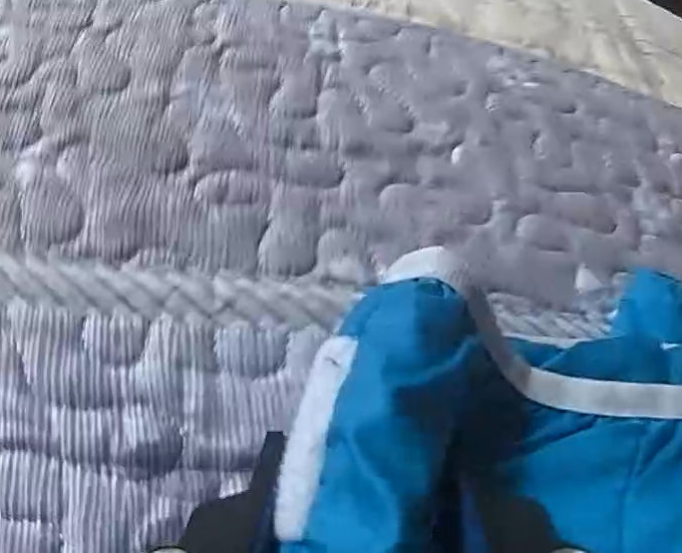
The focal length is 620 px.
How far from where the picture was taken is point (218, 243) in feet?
0.587

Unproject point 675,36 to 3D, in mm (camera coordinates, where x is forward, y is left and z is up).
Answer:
(417, -264, 195)

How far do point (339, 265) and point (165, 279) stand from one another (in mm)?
52

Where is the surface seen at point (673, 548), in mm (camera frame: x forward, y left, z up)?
(123, -80, -65)

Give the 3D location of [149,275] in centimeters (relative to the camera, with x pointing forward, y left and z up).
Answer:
(16.6, 5.3, 0.0)

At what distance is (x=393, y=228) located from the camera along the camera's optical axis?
0.204 metres

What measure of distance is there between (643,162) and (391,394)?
0.777 feet

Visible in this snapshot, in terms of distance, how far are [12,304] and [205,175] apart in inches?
2.90

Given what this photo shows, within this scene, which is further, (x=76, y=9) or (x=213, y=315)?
(x=76, y=9)

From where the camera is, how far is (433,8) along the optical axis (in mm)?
306

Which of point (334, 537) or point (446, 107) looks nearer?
point (334, 537)

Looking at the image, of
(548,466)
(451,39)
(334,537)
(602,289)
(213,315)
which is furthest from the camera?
(451,39)

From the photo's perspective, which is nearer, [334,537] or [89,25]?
[334,537]

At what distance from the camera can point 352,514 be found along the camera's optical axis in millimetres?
88

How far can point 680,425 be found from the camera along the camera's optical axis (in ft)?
0.466

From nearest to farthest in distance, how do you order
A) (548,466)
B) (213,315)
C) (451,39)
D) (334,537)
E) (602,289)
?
1. (334,537)
2. (548,466)
3. (213,315)
4. (602,289)
5. (451,39)

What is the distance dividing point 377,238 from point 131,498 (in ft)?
0.361

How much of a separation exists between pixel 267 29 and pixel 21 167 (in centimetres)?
12.6

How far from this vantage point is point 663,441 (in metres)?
0.139

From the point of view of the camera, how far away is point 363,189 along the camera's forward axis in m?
0.211

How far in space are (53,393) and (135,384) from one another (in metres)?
0.021

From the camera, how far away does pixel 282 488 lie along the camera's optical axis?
94 mm

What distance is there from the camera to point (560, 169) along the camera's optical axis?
0.826 feet
